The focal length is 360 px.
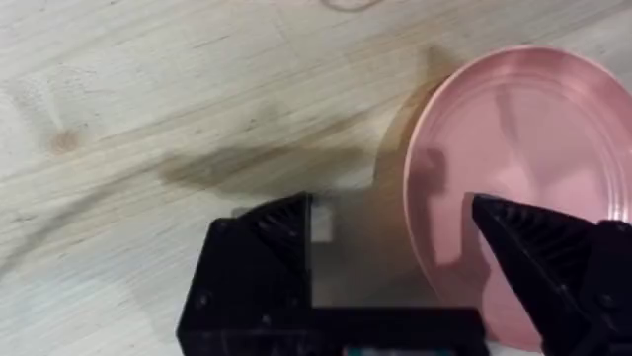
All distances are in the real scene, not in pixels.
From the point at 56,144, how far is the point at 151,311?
0.329 feet

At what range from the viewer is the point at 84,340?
18.0 cm

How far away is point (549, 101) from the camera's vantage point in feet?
0.750

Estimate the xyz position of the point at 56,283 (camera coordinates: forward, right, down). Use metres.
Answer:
(0.181, -0.129, 0.051)

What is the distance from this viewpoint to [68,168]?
188 mm

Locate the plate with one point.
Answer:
(522,157)

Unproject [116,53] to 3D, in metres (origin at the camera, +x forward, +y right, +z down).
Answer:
(0.197, -0.108, -0.070)

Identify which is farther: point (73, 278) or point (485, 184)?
point (485, 184)

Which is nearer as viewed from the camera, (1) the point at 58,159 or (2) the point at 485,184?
(1) the point at 58,159

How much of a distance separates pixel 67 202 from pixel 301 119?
0.432ft

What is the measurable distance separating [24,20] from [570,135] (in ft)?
1.070

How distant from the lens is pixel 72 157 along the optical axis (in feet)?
0.619

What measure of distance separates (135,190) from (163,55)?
76mm

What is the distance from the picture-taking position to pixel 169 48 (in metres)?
0.202

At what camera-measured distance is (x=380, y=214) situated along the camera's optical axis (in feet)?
0.694

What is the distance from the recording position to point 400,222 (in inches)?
8.39

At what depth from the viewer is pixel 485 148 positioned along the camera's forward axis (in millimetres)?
221
